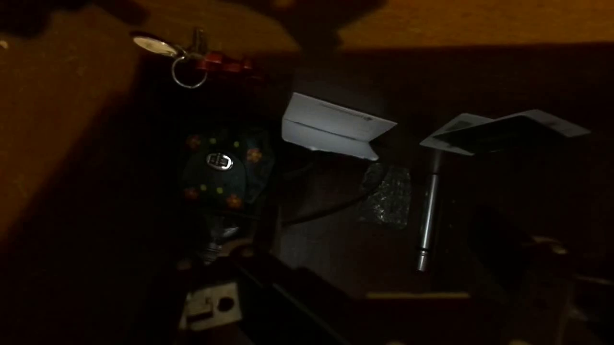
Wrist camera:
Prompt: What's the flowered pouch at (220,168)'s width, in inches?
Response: 3.4

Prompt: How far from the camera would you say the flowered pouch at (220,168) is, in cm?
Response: 34.3

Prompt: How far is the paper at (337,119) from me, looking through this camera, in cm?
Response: 31.5

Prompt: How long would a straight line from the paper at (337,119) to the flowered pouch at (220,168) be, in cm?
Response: 12.4

